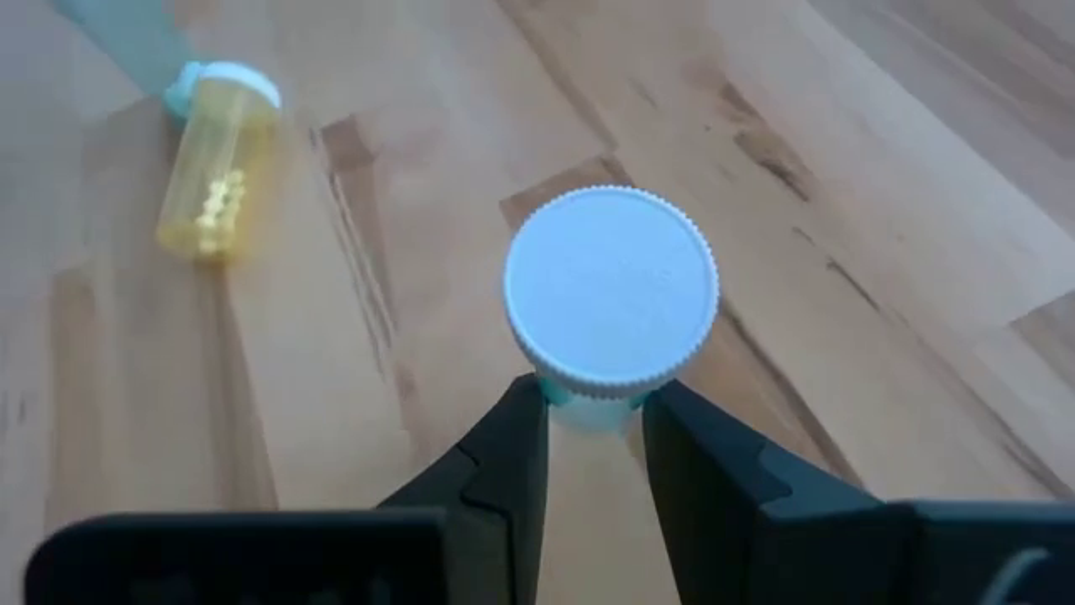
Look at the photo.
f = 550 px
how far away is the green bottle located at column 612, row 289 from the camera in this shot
Looking through the camera, the green bottle located at column 612, row 289 is about 6.7 centimetres away.

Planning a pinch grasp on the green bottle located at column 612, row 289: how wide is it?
The real width of the green bottle located at column 612, row 289 is roughly 2.7 centimetres.

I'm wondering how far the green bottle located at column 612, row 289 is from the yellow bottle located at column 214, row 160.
The direct distance between the yellow bottle located at column 214, row 160 and the green bottle located at column 612, row 289 works out to 17.3 centimetres.

